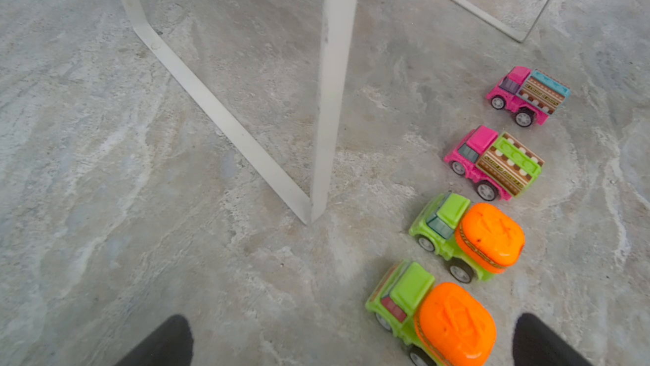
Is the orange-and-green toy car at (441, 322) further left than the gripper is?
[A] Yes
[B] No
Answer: [B] No
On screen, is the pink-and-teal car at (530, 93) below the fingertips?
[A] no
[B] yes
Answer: [A] no
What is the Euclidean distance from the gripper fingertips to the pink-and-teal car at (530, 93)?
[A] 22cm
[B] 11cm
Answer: [A] 22cm
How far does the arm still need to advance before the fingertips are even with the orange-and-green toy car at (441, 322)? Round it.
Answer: 3cm
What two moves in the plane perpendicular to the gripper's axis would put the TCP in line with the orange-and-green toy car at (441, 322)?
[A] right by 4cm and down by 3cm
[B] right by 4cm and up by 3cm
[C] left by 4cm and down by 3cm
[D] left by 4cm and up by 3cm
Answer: [A] right by 4cm and down by 3cm
